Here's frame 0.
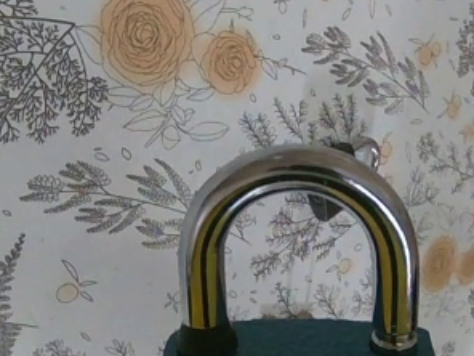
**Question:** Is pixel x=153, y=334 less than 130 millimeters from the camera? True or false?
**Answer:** false

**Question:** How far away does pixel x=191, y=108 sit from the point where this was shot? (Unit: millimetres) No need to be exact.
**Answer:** 265 millimeters

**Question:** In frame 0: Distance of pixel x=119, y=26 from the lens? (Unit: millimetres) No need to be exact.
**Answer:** 238 millimeters

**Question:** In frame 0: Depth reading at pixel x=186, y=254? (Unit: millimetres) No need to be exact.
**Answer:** 82 millimeters

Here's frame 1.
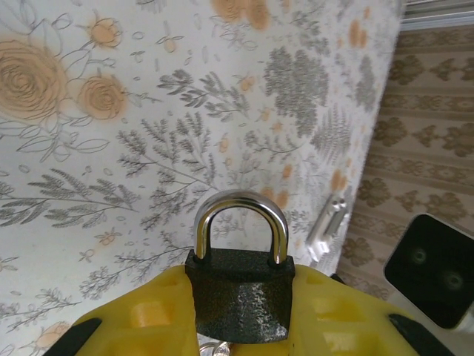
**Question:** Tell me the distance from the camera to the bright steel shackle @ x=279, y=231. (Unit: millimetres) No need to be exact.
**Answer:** 80 millimeters

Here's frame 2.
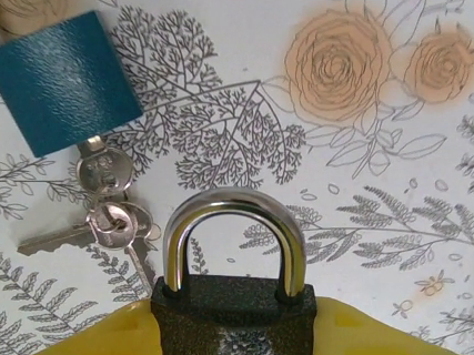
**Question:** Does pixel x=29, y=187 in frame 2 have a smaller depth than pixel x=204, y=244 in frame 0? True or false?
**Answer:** false

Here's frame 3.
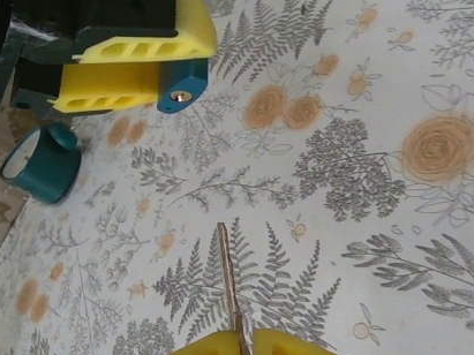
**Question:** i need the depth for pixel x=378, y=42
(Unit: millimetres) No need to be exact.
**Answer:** 303 millimeters

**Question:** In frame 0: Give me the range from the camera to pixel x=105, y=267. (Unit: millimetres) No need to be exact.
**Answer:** 255 millimeters

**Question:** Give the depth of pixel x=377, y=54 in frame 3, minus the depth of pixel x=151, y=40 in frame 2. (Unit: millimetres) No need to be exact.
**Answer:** 158 millimeters

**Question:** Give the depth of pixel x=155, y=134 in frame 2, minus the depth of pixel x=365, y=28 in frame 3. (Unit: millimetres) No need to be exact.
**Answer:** -167 millimeters

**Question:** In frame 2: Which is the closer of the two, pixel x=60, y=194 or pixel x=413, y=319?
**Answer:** pixel x=60, y=194

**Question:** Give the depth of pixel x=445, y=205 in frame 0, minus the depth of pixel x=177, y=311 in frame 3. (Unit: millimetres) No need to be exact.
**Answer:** 84 millimeters

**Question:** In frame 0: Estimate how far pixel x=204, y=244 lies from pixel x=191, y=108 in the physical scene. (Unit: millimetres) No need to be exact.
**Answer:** 188 millimeters

